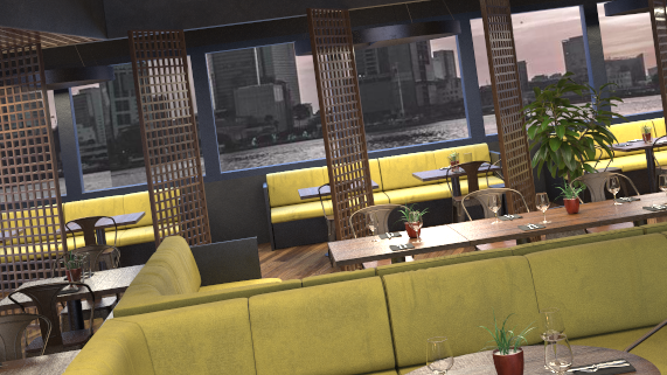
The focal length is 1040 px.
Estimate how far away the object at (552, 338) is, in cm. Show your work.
Edge pixels: (548, 310), (558, 367)
True size ≈ 21.3 cm
Size in the image = √((558 − 548)² + (367 − 310)²) = 58 px
Depth = focal length × true size / size in the image = 1040 × 21.3 / 58 = 381.9 cm
